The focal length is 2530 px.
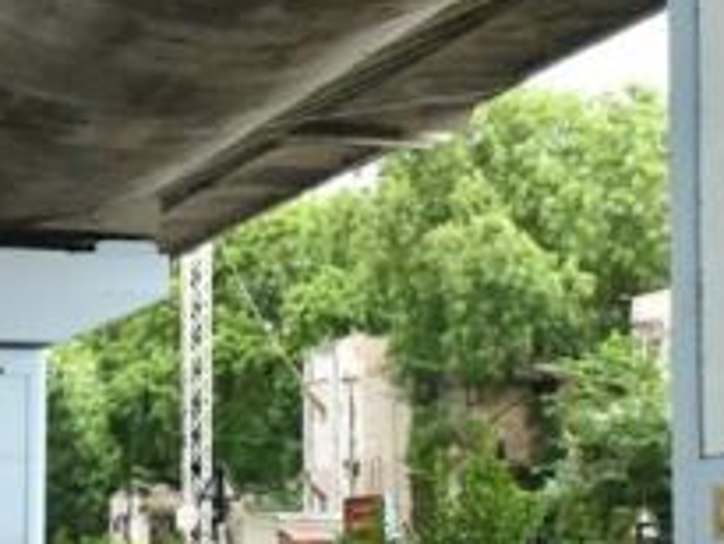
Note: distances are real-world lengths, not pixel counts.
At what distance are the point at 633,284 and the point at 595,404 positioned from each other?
6.40 metres

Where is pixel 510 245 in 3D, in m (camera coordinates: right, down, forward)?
(3.79, -0.68, 64.48)

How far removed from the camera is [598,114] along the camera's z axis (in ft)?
220

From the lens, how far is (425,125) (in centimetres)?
4234

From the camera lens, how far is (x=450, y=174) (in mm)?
67160

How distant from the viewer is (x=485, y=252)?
6451cm

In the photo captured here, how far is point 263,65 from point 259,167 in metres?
15.2

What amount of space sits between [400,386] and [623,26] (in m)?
37.5

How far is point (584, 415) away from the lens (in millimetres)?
58655

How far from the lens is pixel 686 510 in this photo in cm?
1520

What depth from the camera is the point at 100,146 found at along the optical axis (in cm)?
3610

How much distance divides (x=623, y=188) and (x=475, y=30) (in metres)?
33.3

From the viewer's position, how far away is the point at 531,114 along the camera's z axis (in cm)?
6708

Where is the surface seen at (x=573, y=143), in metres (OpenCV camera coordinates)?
(5.65, -3.44, 67.25)

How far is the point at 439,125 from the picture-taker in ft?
139

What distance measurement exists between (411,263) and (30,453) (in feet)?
71.9

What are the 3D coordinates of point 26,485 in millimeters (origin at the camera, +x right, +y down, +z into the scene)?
(-6087, 3875, 46410)
